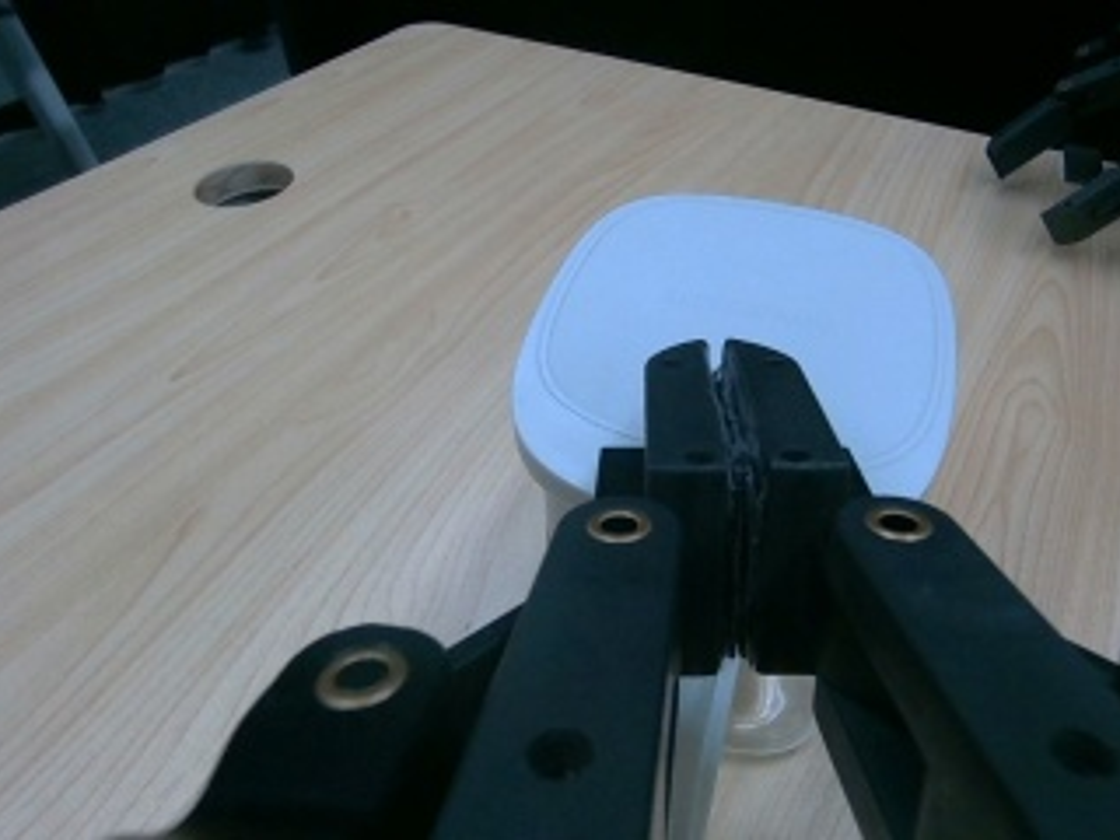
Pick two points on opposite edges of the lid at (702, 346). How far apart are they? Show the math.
Real size ≈ 8.0 cm
Edge pixels: (526, 346), (953, 346)
Size in pixels = 953 − 526 = 427 px
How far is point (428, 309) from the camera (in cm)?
33.0
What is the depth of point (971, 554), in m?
0.072
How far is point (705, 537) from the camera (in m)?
0.084
